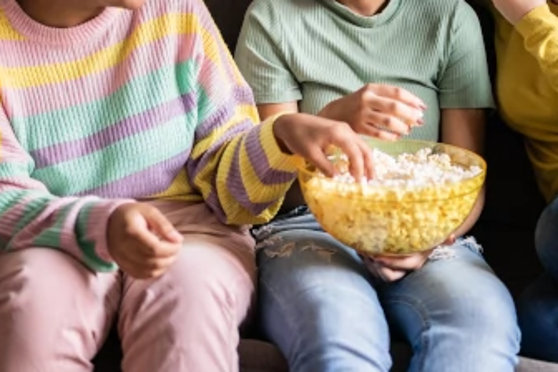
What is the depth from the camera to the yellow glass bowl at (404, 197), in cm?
177.2
